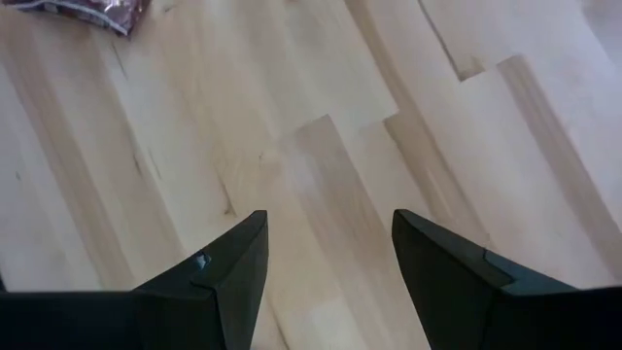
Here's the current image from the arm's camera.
How far are the tips of the gripper jaws from the dark brown candy bar at (115, 15)?
[A] 31.5 centimeters [B] 22.0 centimeters
B
